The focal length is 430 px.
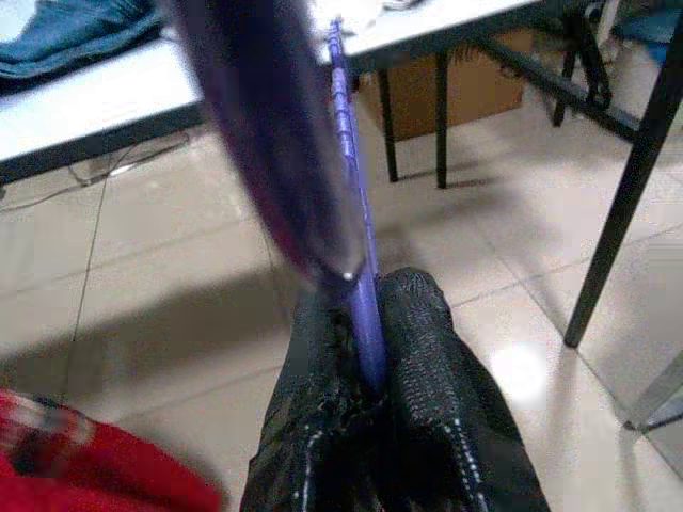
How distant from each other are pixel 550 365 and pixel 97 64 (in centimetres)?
90.7

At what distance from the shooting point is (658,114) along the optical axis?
0.552 m

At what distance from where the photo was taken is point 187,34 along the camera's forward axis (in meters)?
0.050

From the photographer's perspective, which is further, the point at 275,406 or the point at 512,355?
the point at 512,355

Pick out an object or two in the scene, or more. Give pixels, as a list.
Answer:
- purple hanger (348, 160)

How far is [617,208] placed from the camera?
678mm

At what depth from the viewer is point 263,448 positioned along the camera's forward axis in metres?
0.061

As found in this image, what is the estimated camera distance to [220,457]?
856 mm

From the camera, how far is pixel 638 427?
0.787 m

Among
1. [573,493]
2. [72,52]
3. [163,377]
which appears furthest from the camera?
[163,377]

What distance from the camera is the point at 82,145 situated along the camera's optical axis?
373 mm

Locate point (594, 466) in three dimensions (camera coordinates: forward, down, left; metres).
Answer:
(0.748, 0.372, -0.439)

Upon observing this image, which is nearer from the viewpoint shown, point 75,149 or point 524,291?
point 75,149

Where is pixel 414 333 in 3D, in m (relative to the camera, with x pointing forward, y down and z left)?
(0.069, 0.013, -0.011)

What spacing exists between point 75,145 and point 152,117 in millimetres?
70

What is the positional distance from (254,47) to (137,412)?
1050mm

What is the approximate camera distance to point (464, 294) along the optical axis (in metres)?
1.002

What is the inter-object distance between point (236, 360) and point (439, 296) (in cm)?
99.5
